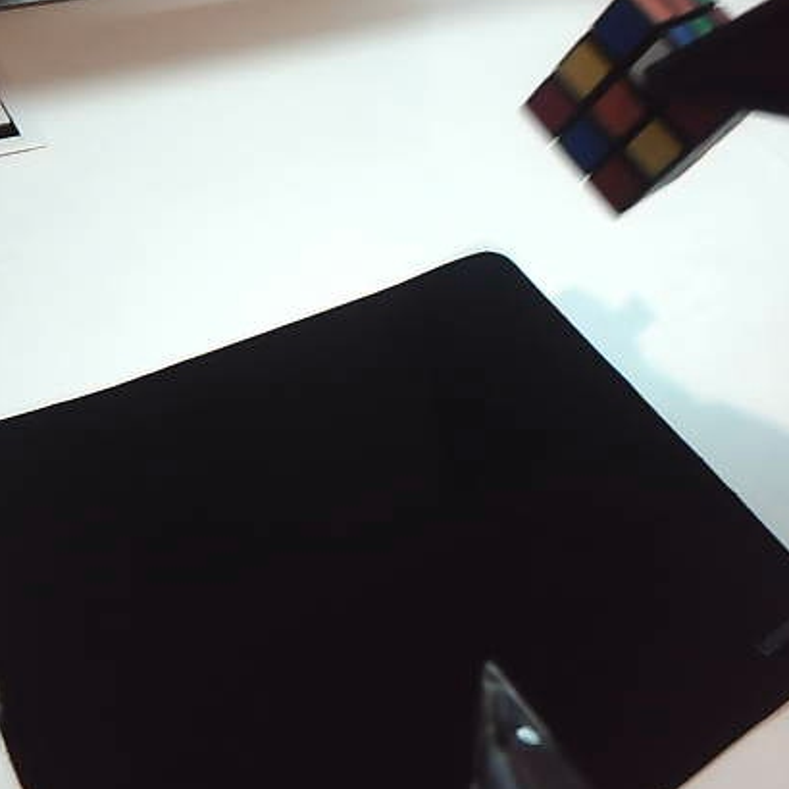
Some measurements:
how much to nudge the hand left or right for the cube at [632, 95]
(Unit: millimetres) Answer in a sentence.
The off-center distance of the cube at [632, 95] from the gripper centerline is 119 mm right.

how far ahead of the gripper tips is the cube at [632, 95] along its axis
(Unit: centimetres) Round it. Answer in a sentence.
The axial distance from the jaws to the cube at [632, 95] is 25 cm.

